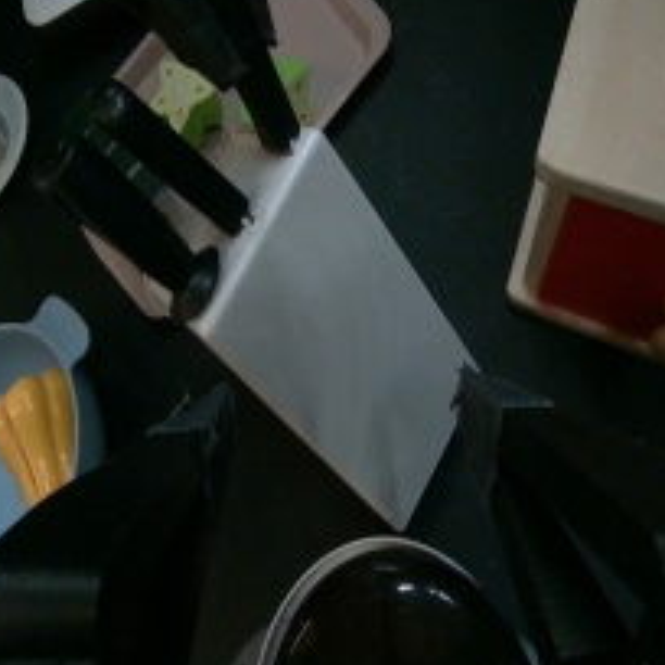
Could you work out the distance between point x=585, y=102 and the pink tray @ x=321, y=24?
Around 21.5 cm.

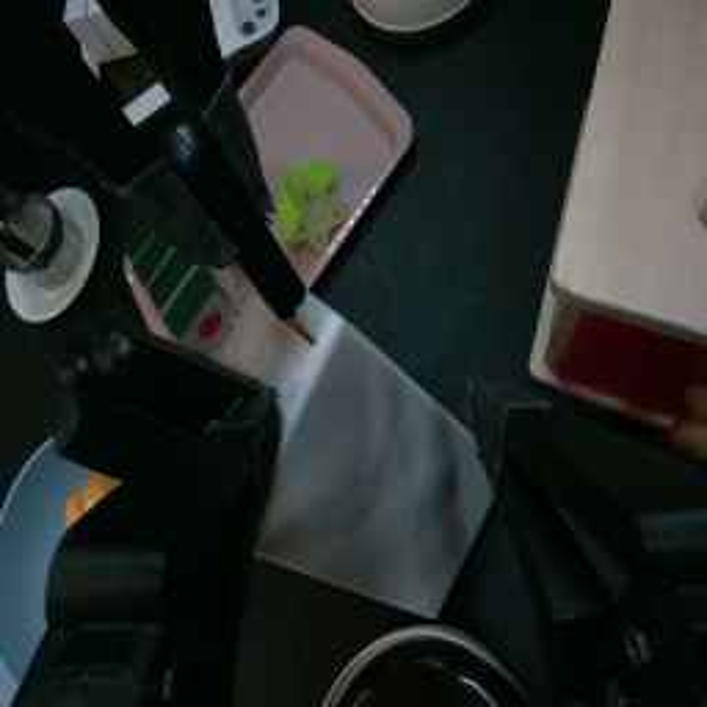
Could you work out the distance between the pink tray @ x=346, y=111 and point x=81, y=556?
Around 31.0 cm.

